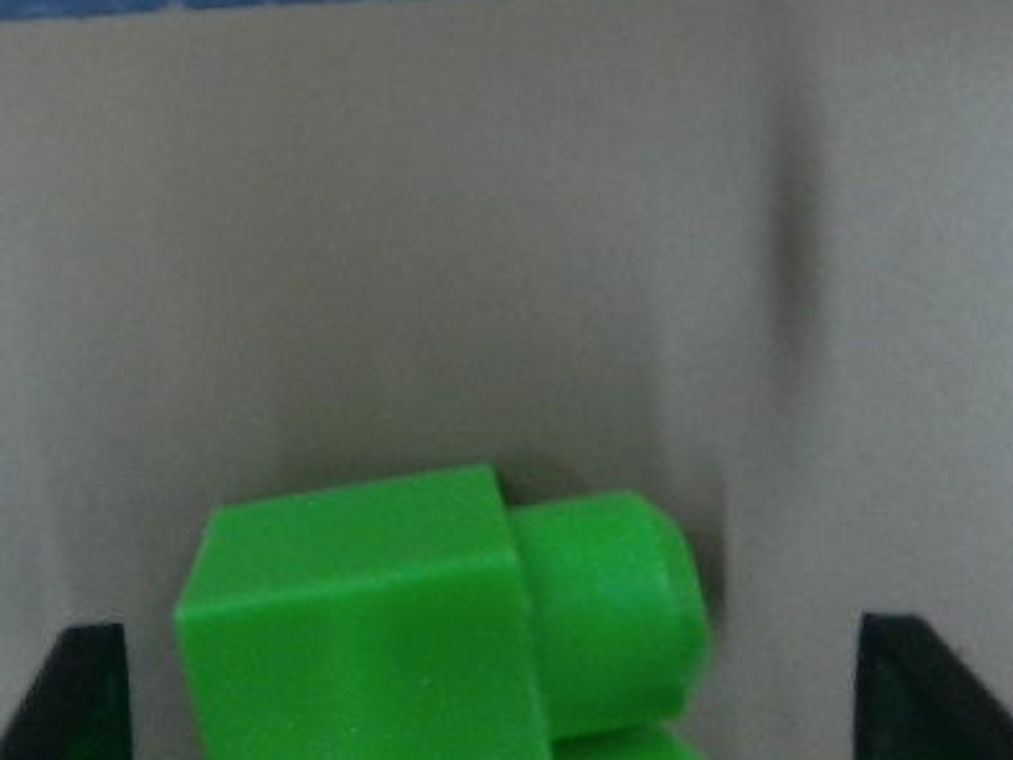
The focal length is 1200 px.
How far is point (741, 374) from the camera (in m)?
0.159
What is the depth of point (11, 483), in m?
0.161
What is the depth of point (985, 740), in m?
0.114
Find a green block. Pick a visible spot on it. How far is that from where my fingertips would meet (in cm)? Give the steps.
Where the fingertips would meet: pixel (485, 648), depth ≈ 16.0 cm
Green block: pixel (395, 642), depth ≈ 12.9 cm
Forward = object depth - fingertip depth = 12.9 - 16.0 = -3.1 cm
Right of the fingertips ≈ -1.2 cm
Down from the fingertips ≈ -1.2 cm
Straight-line distance = √(forward² + right² + down²) = √((-3.1)² + (-1.2)² + (-1.2)²) = 3.5 cm
